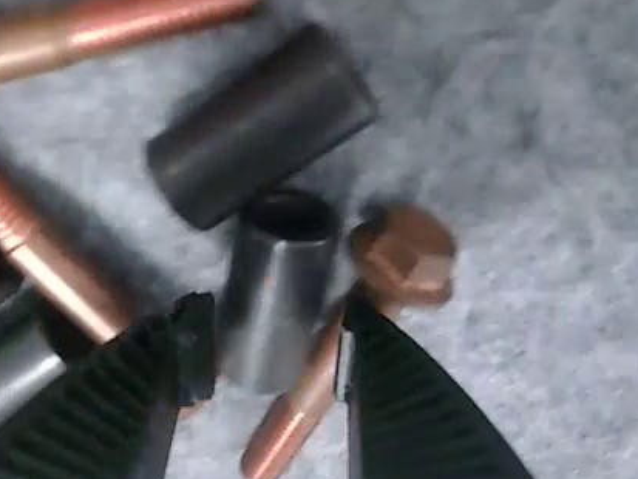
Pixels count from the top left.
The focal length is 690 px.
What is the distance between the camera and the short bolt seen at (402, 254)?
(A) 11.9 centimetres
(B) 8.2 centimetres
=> A
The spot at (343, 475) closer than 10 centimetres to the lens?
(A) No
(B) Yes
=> A
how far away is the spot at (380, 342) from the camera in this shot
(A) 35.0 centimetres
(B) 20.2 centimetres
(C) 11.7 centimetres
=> C
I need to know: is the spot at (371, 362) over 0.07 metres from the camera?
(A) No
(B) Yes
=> B
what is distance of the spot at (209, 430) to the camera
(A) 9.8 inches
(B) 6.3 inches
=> B
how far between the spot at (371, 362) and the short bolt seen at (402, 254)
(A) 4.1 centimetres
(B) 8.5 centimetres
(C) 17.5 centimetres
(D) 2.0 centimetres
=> D
